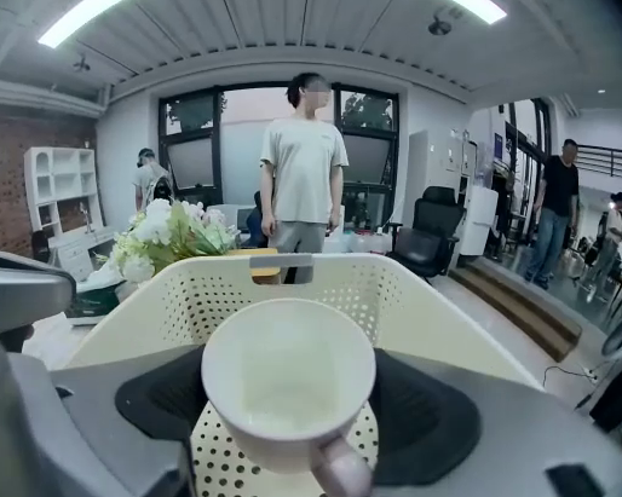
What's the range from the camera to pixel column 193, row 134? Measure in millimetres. 2098
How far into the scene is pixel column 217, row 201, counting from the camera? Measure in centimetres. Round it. 246
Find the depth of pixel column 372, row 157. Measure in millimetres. 2566
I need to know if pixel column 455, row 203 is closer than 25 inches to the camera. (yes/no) No.
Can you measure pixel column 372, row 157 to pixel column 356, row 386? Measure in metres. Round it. 3.01
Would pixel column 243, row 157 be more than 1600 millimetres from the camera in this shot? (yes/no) Yes.
